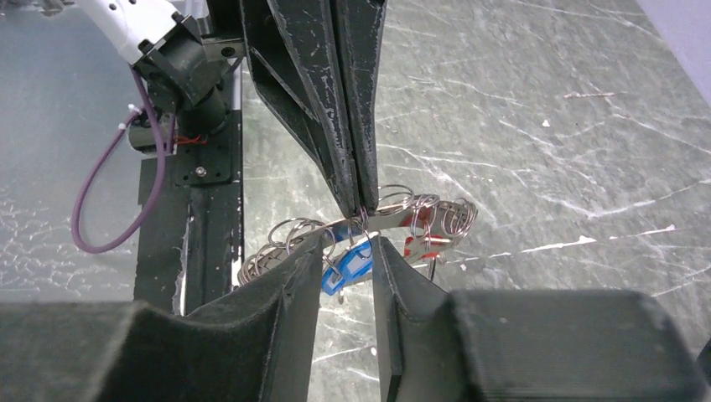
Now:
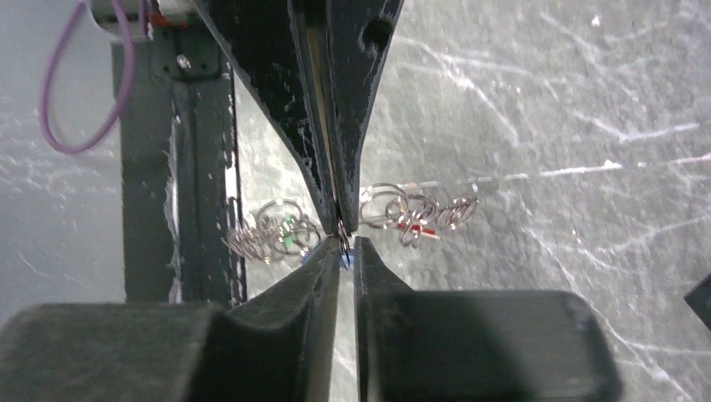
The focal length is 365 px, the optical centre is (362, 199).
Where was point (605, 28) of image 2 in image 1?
[555, 129]
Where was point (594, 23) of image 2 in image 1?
[545, 125]
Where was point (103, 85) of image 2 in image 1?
[130, 193]
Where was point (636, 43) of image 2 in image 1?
[583, 139]
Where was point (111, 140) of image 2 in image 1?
[130, 240]
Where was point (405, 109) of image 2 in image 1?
[393, 201]
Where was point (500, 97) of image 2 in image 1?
[476, 187]
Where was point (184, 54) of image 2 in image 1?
[202, 165]
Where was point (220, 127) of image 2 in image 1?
[229, 225]
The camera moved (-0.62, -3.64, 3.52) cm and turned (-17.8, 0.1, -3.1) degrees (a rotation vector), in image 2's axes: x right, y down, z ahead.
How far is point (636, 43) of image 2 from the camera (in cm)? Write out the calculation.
Same point in image 1: (583, 139)
Lens distortion: small
Corrected for the turn = (583, 139) rotated by (17.8, -0.1, 3.1) degrees = (611, 26)
Shift in x = 611 − 636 = -25 px
Pixels from centre = 611 − 362 = 249 px
Depth = (focal length × move right − pixels from centre × move ahead) ÷ shift = (365 × (-0.62) − 249 × 3.52) ÷ (-25) = (-226.3 − 876.48) ÷ (-25) = -1102.78 ÷ (-25) = 44.1 cm
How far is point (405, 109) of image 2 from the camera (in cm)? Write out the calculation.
Same point in image 1: (393, 201)
Lens distortion: small
Corrected for the turn = (393, 201) rotated by (17.8, -0.1, 3.1) degrees = (397, 86)
Shift in y = 86 − 109 = -23 px
Pixels from centre = 86 − 199 = -113 px
Depth = (focal length × move down − pixels from centre × move ahead) ÷ shift = (365 × (-3.64) − (-113) × 3.52) ÷ (-23) = (-1328.6 − (-397.76)) ÷ (-23) = -930.84 ÷ (-23) = 40.5 cm
